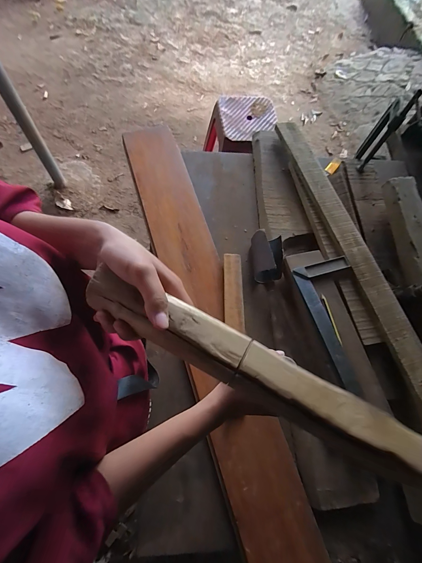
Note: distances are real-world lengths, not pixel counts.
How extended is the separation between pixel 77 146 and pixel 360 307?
1915 millimetres

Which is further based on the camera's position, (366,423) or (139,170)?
(139,170)

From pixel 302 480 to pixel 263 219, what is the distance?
538 mm

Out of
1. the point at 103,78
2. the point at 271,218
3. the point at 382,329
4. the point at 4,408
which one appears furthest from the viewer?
the point at 103,78

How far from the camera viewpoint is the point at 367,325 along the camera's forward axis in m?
0.486

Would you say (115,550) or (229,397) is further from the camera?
(115,550)

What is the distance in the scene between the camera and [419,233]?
0.582 metres

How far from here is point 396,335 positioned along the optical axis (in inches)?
18.30

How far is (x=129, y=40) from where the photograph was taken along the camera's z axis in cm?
217.5

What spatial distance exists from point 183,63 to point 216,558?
3.175 m

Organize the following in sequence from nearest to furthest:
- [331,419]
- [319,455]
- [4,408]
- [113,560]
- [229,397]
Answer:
[4,408] < [331,419] < [229,397] < [319,455] < [113,560]

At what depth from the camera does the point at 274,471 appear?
402 mm

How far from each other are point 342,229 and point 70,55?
2502mm

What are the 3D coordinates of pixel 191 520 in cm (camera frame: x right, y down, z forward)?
(-3.3, 40.2, 37.8)

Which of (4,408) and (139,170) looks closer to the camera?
(4,408)

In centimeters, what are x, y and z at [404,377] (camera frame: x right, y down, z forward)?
(34.1, 17.3, 43.4)

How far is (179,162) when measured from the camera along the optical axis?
2.217 ft

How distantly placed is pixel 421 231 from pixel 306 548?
2.169ft

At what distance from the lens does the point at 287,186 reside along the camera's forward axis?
0.665 metres

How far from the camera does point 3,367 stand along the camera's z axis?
16.4 cm

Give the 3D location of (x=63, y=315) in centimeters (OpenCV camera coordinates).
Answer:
(-13.6, 3.3, 22.8)

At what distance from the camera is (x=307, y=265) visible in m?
0.521

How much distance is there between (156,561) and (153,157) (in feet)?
5.145
